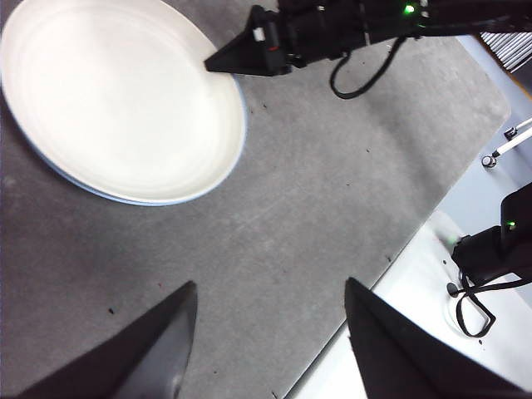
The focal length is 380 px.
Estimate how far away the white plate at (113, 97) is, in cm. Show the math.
Real size ≈ 21.6 cm
Edge pixels: (7, 102), (242, 102)
Size in pixels = 242 - 7 = 235 px
Distance from the camera = focal length × real size / size in pixels = 380 × 21.6 / 235 = 34.9 cm
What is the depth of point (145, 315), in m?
0.10
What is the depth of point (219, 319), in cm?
34.4
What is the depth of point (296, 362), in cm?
36.0
